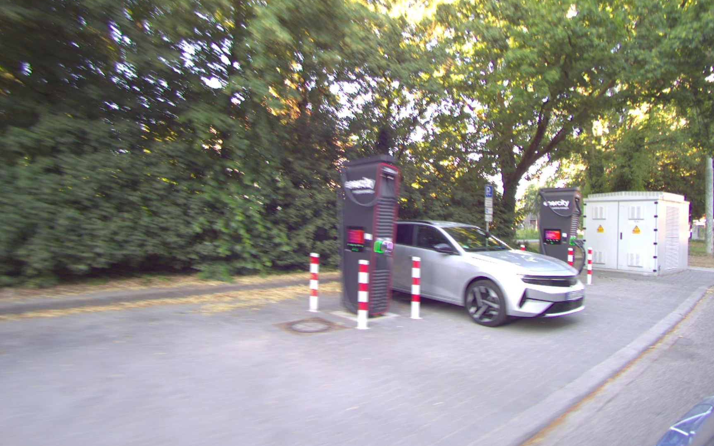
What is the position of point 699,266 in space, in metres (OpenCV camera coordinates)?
(12.22, 1.51, 14.81)

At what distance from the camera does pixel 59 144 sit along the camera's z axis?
666 cm

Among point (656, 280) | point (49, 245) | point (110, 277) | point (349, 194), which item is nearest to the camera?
point (349, 194)

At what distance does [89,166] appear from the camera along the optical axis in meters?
6.86

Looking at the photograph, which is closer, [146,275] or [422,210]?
[146,275]

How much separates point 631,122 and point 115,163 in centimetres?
2701

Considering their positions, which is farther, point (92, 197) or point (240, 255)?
point (240, 255)

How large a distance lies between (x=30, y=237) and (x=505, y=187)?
15.6m

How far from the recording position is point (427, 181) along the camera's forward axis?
1432cm

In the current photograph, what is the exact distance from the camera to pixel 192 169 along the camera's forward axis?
8143 millimetres

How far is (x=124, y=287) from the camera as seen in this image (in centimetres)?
725

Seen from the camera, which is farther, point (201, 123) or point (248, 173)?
point (248, 173)

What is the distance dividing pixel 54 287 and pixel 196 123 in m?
3.63

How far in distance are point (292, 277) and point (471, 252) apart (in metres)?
4.17

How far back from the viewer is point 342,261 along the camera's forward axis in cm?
635

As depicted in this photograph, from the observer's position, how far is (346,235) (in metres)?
6.49

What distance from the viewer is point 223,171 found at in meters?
8.78

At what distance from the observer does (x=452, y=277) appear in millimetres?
6429

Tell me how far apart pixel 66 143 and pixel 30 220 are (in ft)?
4.32

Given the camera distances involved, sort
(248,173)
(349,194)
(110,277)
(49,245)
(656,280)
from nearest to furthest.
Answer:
(349,194)
(49,245)
(110,277)
(248,173)
(656,280)

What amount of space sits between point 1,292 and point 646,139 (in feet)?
94.5

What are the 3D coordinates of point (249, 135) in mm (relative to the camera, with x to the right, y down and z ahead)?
(-2355, -1850, 9027)

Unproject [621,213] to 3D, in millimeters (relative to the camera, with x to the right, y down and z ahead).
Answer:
(8360, -278, 13117)
